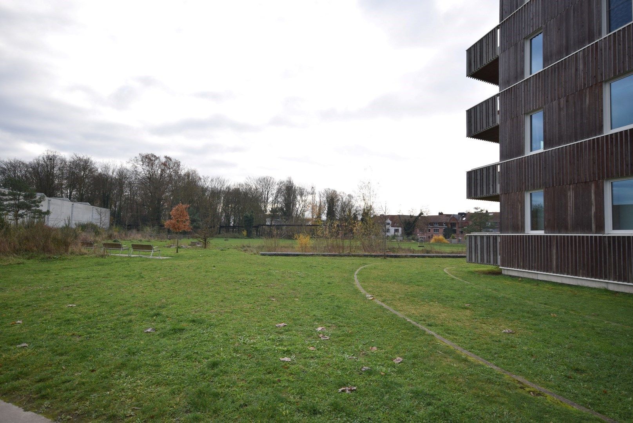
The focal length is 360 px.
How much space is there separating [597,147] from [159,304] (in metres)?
11.4

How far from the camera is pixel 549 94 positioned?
11562mm

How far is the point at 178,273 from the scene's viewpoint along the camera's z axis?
10.8 m

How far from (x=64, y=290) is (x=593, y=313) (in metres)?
10.5

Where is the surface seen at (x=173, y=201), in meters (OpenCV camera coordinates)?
(-18.57, -1.34, 47.12)

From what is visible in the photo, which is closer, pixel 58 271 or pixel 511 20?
pixel 58 271

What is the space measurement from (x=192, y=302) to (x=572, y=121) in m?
11.4

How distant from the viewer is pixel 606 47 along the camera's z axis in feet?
32.1

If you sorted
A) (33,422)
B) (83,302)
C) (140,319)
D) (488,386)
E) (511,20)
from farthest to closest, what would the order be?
(511,20)
(83,302)
(140,319)
(488,386)
(33,422)

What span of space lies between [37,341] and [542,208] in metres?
13.1

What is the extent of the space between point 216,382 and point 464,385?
92.1 inches

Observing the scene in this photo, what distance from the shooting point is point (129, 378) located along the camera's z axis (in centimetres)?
347

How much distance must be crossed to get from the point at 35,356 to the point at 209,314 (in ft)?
7.60

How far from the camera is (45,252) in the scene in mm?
14539

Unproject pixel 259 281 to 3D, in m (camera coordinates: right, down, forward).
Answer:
(-1.53, 1.86, 9.76)

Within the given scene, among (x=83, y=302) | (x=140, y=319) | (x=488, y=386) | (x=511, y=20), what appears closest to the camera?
(x=488, y=386)

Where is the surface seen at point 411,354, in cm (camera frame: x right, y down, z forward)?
(111, 166, 423)

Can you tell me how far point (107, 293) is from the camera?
7336mm

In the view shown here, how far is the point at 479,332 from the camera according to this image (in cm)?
529

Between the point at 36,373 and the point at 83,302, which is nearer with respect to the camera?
the point at 36,373

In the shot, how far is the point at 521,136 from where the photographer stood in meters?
12.7

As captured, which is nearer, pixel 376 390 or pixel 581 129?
pixel 376 390

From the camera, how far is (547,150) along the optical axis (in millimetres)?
11414
